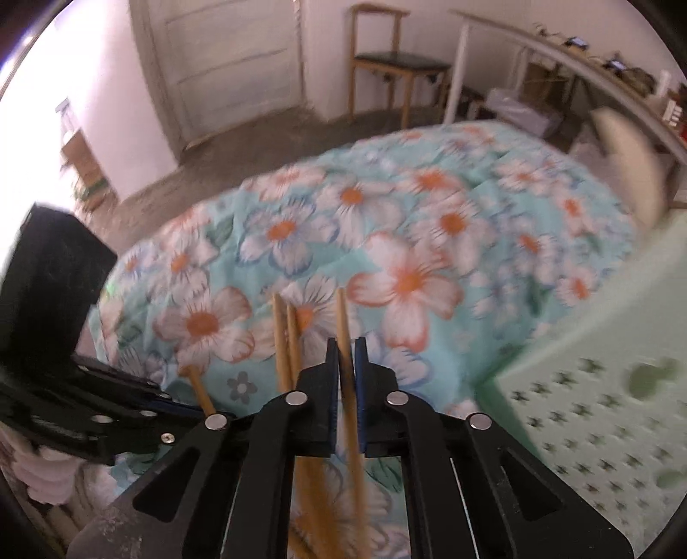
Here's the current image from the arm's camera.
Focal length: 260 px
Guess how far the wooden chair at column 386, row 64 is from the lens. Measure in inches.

It's 32.6 inches away.

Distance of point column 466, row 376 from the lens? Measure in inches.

5.0 inches or so.

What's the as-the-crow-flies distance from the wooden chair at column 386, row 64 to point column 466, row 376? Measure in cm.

Looks like 120.2 centimeters.

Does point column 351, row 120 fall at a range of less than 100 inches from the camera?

Yep

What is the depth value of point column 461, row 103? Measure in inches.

Around 47.6 inches.

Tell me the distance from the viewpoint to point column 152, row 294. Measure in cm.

The depth is 15.7 centimeters.

